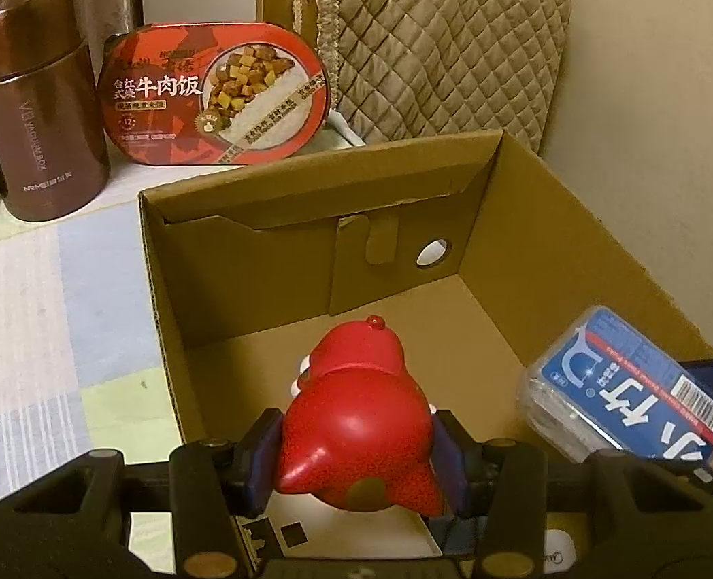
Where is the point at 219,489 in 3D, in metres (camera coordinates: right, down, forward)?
(-0.024, 0.035, 0.082)

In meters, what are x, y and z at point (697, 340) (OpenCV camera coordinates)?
(0.156, 0.023, 0.194)

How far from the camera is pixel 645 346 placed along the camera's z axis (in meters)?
0.182

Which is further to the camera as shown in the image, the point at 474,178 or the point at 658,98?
the point at 658,98

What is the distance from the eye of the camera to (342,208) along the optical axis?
274 mm

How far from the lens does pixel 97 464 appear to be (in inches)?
3.36

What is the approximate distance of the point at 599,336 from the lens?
187 mm

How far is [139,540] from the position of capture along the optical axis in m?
0.231

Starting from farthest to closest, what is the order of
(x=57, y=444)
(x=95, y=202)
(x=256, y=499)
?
(x=95, y=202) > (x=57, y=444) > (x=256, y=499)

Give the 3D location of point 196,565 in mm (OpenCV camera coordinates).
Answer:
(-22, 38, 60)

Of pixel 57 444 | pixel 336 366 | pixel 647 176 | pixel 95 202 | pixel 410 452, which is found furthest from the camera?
pixel 647 176

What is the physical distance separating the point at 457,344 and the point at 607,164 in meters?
0.576

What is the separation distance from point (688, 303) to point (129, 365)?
769 mm

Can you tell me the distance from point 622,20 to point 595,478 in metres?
0.768

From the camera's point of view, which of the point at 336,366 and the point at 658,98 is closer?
the point at 336,366

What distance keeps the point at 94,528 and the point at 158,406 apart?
0.242 meters

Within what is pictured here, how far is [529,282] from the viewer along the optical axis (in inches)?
12.05

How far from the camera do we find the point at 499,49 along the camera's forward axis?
0.599 metres

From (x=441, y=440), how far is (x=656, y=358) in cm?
11.0

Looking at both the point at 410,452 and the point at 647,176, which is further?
the point at 647,176

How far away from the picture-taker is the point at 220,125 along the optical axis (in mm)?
422

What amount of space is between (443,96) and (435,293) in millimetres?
351

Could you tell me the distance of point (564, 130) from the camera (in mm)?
789
